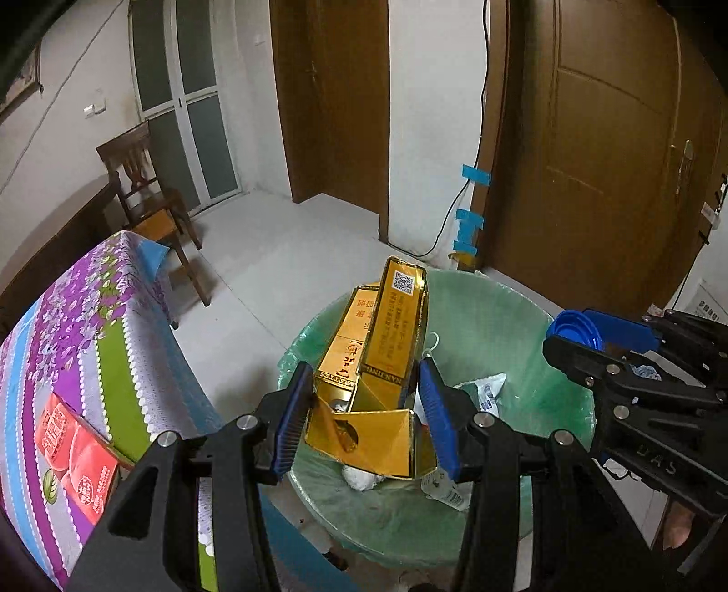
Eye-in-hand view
Where along the depth axis is the gold carton located at (377, 360), counting from the camera?
(1) 200 mm
(2) 101 mm
-> (2)
What distance is the surface at (553, 277) from the camera at?
(1) 632 mm
(2) 1116 mm
-> (2)
Does the surface at (249, 421) appear deeper in the image than the surface at (494, 133)?
(1) Yes
(2) No
-> (2)
Between the surface at (477, 353) and the gold carton located at (377, 360), what's the distance?
(1) 108 mm
(2) 227 mm
(3) 51 mm
-> (2)
how far is it the surface at (349, 198) to the surface at (276, 242)
(1) 82 mm
(2) 314 mm
(3) 615 mm
(4) 160 mm
-> (3)
